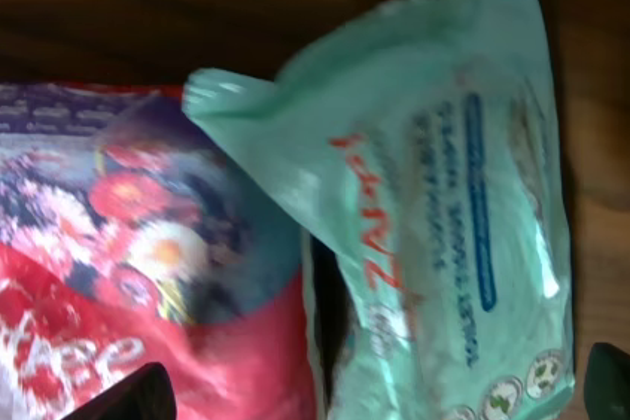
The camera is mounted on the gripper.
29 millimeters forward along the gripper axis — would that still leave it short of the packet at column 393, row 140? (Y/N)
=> N
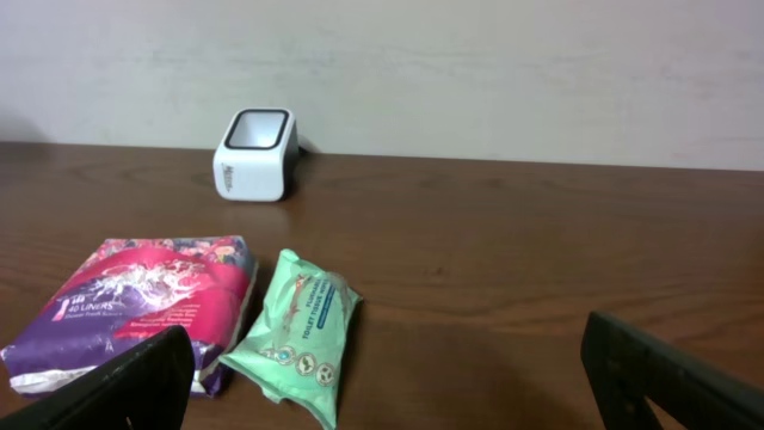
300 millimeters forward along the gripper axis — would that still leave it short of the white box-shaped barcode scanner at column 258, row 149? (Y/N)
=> Y
